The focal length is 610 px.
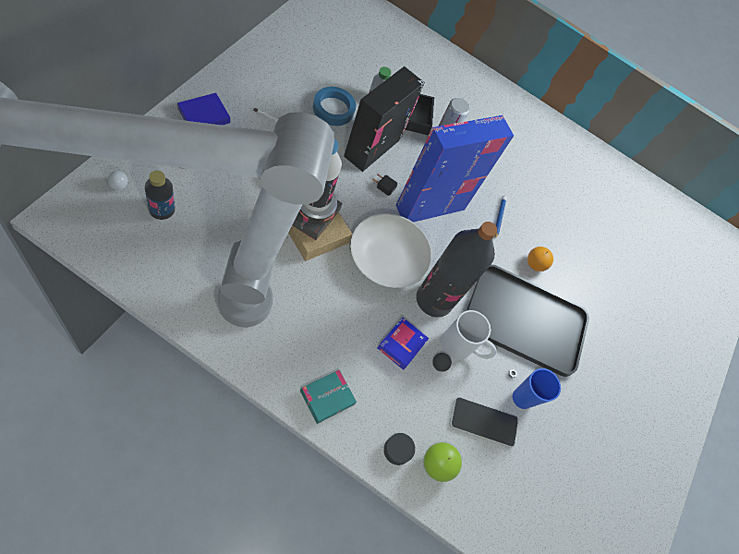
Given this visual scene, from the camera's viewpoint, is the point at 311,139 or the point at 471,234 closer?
the point at 311,139

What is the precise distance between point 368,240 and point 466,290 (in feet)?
0.896

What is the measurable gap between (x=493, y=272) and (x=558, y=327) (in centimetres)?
19.2

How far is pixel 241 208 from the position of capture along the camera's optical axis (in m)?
1.353

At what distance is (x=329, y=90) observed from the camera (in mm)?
1532

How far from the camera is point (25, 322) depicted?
6.280 ft

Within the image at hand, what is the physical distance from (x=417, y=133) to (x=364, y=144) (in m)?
0.225

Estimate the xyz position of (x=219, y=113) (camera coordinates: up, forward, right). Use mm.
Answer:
(385, 1427, -353)

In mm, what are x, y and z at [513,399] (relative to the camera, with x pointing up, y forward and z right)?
(-260, 1291, 305)

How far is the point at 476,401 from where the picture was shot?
1273 millimetres

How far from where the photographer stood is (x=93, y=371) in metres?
1.894

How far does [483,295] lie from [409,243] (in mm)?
206

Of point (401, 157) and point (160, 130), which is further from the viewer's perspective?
point (401, 157)

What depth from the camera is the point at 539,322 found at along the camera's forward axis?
4.559 ft

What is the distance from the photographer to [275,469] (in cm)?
188.5

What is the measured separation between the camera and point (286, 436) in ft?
6.355

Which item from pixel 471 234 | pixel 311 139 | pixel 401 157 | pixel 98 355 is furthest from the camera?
pixel 98 355
